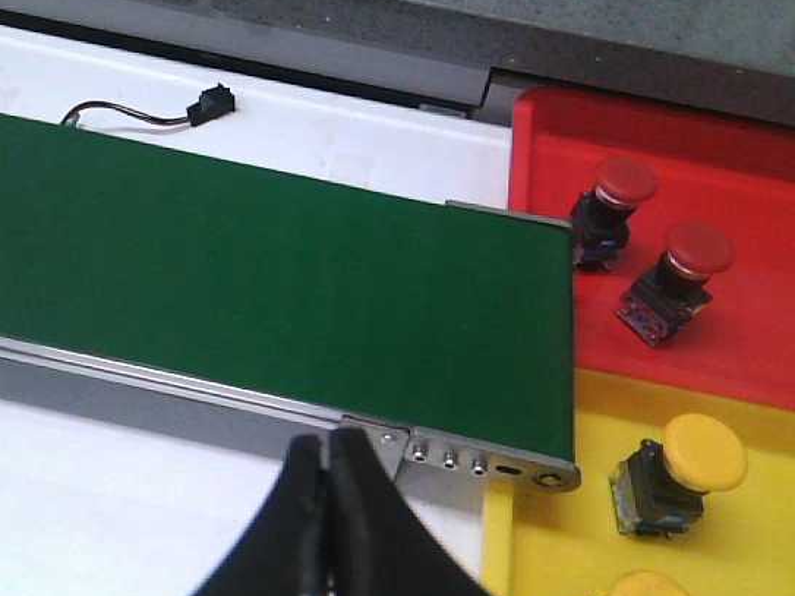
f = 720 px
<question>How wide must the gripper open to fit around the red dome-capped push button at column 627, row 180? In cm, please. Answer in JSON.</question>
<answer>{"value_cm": 4}</answer>
